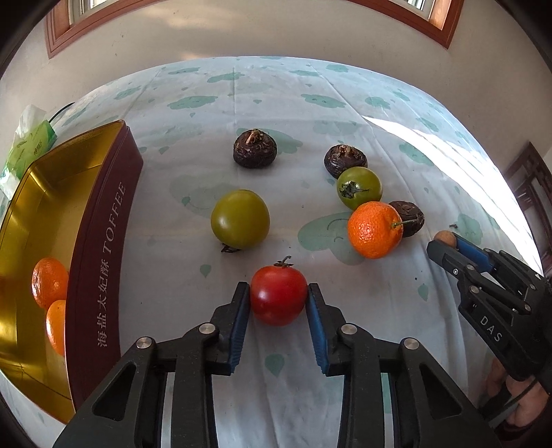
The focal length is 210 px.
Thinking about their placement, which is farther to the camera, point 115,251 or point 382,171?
point 382,171

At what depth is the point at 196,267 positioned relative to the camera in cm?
13.2

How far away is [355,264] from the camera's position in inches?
5.66

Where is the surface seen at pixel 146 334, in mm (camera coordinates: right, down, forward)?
(-84, 65, 106)

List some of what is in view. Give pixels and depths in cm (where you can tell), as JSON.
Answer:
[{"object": "green tissue pack", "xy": [29, 145]}, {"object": "gold toffee tin", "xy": [104, 221], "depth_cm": 10.6}, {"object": "red tomato", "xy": [278, 299], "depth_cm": 10.2}]

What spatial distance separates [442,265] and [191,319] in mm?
189

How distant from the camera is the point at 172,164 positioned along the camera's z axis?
0.175m

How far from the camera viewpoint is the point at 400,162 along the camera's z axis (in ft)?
0.694

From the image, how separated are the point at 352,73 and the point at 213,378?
0.581 meters

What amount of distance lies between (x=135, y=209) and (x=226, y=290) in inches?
4.17

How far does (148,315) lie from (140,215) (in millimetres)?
81

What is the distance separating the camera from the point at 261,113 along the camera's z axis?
0.742ft

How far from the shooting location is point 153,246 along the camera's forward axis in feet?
0.445

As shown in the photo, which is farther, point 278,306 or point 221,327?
point 278,306

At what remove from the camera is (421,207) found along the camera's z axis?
18.0 centimetres

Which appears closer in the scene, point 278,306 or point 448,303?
point 278,306

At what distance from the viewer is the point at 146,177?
0.165 m

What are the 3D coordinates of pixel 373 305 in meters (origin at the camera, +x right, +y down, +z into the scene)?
(0.067, 0.050, 0.130)
